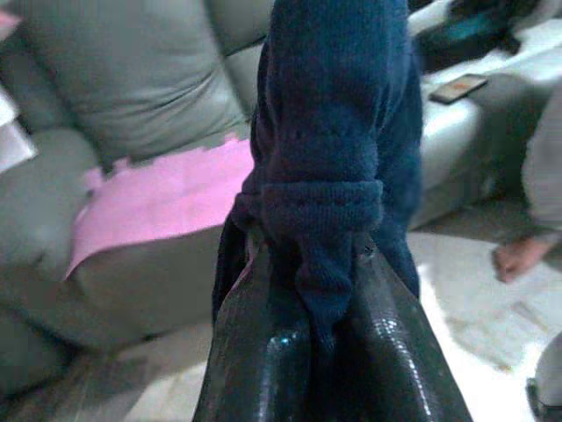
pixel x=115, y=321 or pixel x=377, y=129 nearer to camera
That would be pixel x=377, y=129.
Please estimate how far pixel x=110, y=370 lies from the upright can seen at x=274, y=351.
I'd need a view that shows the upright can, and this one doesn't.
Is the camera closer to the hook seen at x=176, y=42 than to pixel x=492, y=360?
This image doesn't seem to have a hook in it.
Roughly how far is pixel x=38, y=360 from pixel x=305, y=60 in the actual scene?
About 1118 mm apart.
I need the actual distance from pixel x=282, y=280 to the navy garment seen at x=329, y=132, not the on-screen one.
Estimated: 27 mm.
